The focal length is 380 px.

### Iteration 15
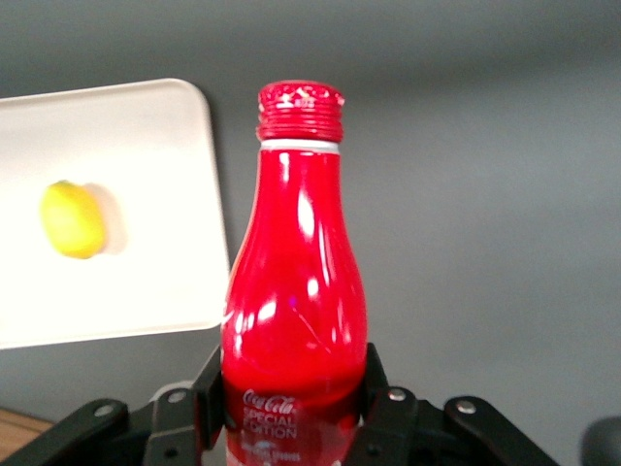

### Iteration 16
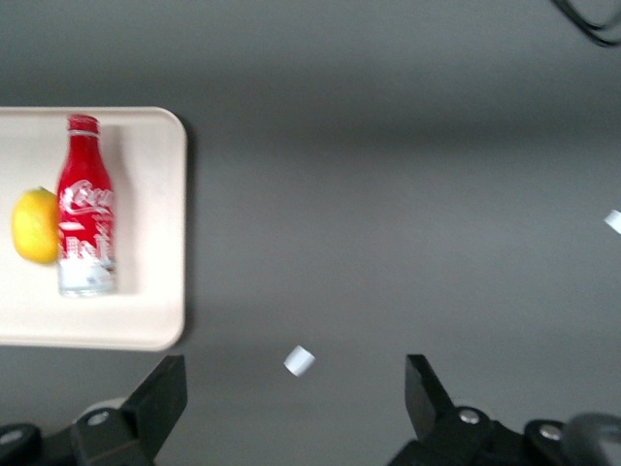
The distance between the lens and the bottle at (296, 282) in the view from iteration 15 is 106 mm.
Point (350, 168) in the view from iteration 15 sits 395 mm from the camera.
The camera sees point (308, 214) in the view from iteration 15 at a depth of 108 mm.
